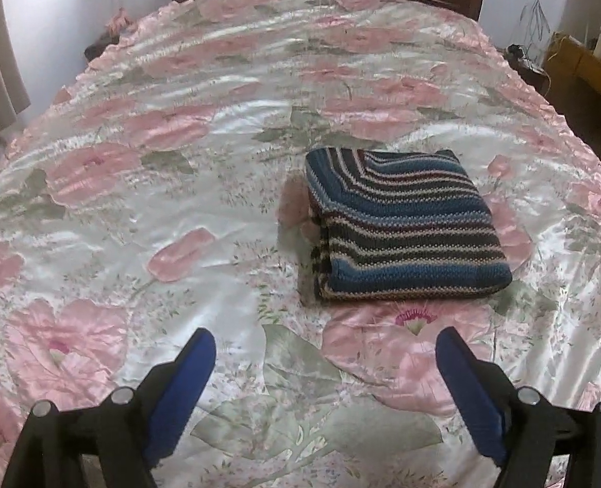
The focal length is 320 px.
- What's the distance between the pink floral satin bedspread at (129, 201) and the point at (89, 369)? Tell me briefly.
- The pink floral satin bedspread at (129, 201) and the point at (89, 369) are 10.8 in apart.
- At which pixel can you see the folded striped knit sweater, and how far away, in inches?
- (405, 231), 15.0 in
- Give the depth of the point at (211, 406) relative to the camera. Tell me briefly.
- From the viewpoint of this photo, the point at (211, 406) is 11.0 in away.
